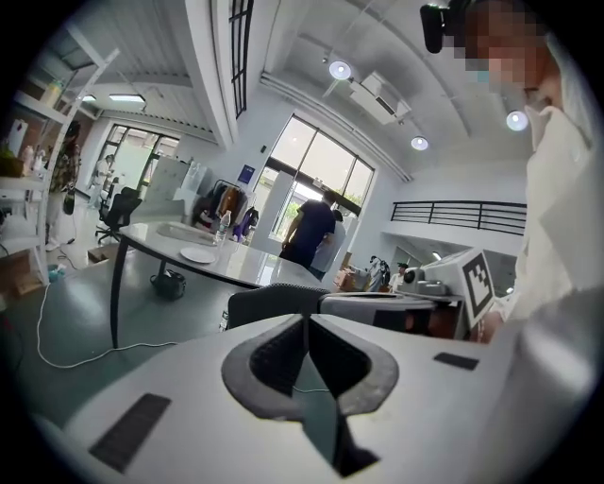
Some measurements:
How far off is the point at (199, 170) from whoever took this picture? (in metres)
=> About 2.62 m
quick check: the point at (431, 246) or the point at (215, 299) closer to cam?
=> The point at (215, 299)
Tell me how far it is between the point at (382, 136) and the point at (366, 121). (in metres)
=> About 0.83 m
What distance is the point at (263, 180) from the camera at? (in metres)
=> About 3.79 m
